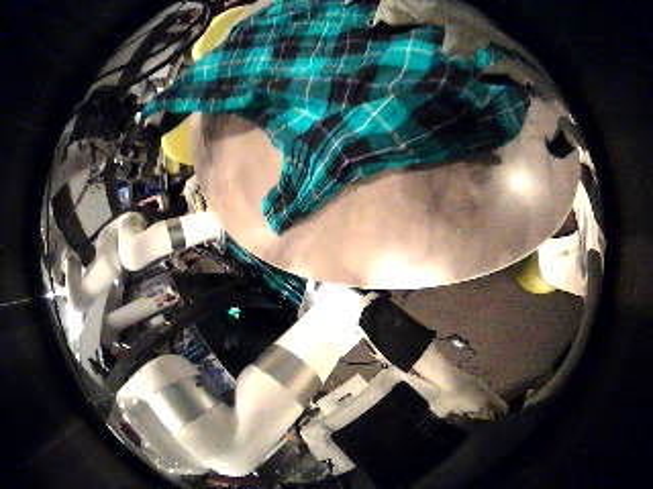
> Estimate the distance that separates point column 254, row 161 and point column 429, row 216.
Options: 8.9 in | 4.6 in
8.9 in
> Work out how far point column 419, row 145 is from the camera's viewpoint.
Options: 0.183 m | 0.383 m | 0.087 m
0.087 m
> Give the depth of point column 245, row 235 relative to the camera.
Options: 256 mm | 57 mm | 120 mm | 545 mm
256 mm
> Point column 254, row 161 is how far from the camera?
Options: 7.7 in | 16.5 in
7.7 in
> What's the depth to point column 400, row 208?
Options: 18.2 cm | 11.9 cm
11.9 cm
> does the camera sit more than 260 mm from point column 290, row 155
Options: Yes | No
No
